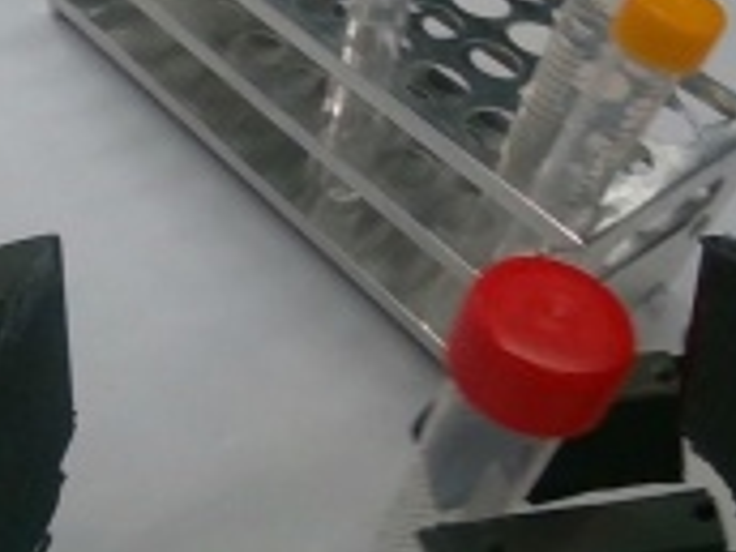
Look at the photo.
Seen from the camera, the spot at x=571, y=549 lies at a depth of 12.2 centimeters.
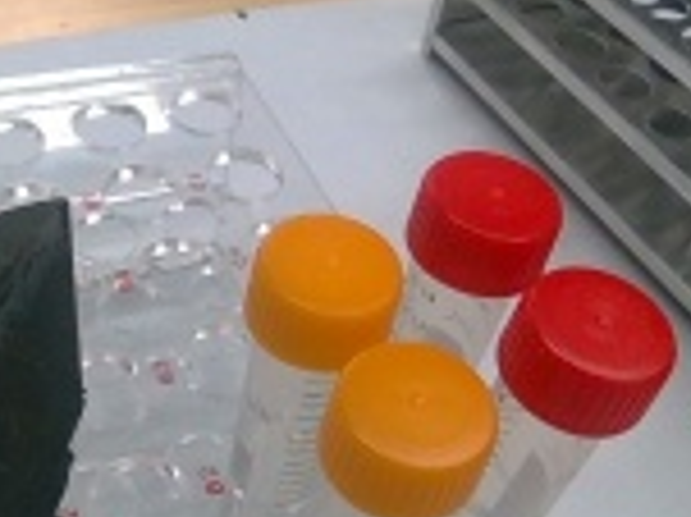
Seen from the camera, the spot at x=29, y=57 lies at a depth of 35.4 centimeters.
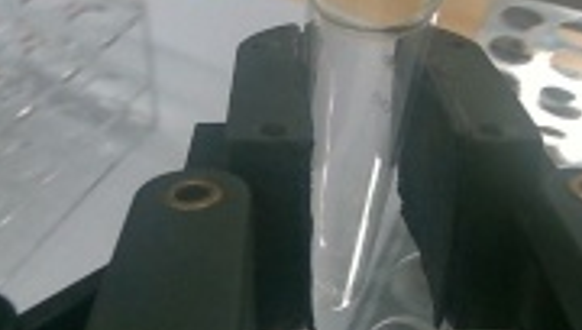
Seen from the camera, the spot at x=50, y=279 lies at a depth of 28.0 centimeters.
